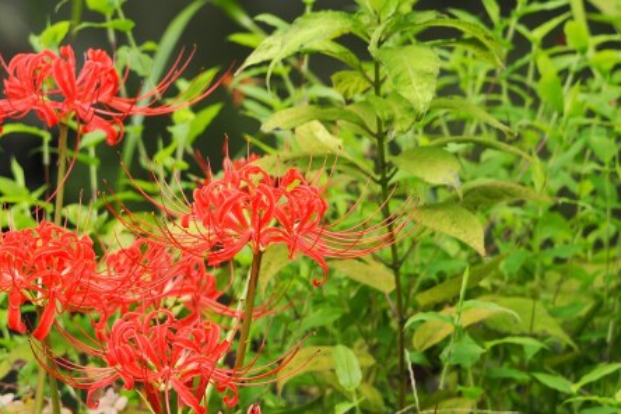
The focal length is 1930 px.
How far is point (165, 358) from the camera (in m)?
1.021
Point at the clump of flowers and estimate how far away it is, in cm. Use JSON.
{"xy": [60, 91], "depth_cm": 117.9}
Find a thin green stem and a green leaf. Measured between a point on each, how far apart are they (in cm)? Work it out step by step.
Thin green stem: pixel (239, 351), depth ~ 102.5 cm
Green leaf: pixel (300, 38), depth ~ 116.3 cm
Difference in the image plane ~ 18.7 cm
Depth difference = 116.3 - 102.5 = 13.8 cm
Distance = sqrt(difference in the image plane**2 + depth difference**2) = sqrt(18.7**2 + 13.8**2) = 23.2 cm
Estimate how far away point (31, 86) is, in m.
1.177
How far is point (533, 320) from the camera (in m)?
1.351
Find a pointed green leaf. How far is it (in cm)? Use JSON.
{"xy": [458, 283], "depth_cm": 128.1}
